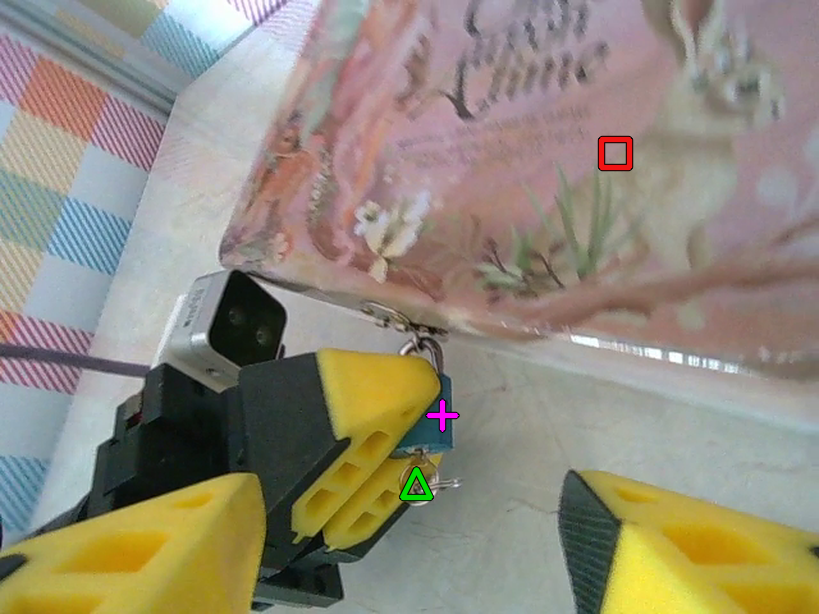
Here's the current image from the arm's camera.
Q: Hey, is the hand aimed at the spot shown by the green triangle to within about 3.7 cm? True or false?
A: False.
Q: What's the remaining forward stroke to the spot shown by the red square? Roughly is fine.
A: 5 cm.
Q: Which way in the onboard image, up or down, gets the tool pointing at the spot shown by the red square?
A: Up.
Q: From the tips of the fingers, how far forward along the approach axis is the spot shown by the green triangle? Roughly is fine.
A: 6 cm.
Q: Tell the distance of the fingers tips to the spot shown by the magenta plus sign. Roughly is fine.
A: 7 cm.
